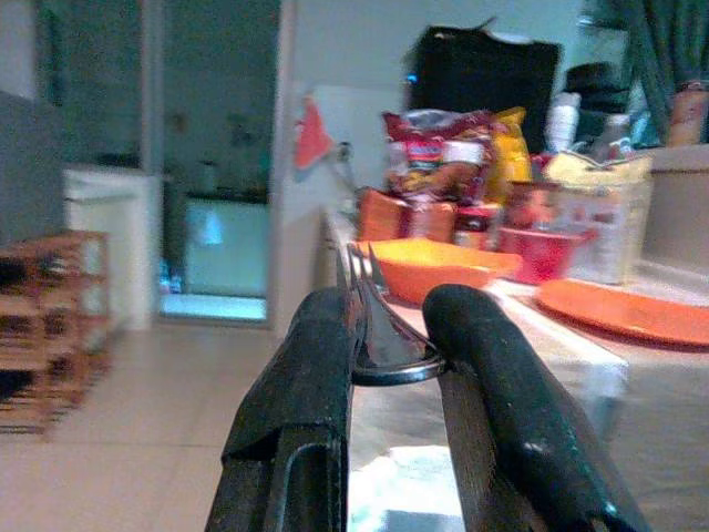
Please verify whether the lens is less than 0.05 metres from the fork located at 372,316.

No.

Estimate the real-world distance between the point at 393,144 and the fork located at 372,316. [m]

0.695 metres.

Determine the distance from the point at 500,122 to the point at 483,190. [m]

0.122 metres.

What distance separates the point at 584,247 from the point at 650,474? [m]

0.431 metres.

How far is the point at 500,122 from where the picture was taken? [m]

0.791 metres.

